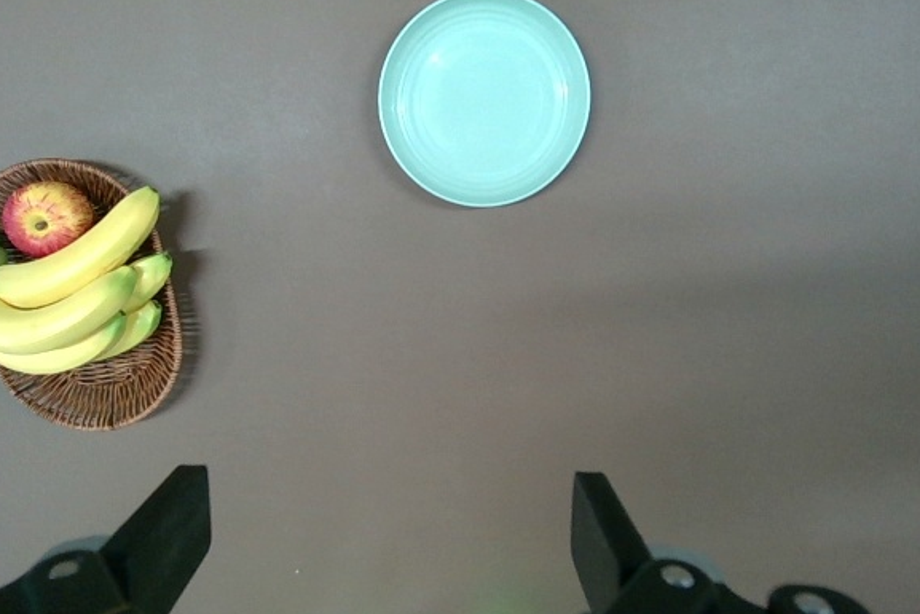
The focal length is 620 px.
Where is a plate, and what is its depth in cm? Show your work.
Location: (483, 78)
Opposite edges: (408, 174), (560, 21)
Span in pixels = sqrt((560 - 408)^2 + (174 - 21)^2) = 216 px
True span: about 19.8 cm
Depth = focal length * true span / span in pixels = 620 * 19.8 / 216 = 56.8 cm
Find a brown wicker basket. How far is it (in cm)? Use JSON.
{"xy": [104, 394], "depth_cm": 65.0}
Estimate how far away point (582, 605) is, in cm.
69.8
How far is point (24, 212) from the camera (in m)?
0.563
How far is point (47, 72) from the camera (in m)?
0.603
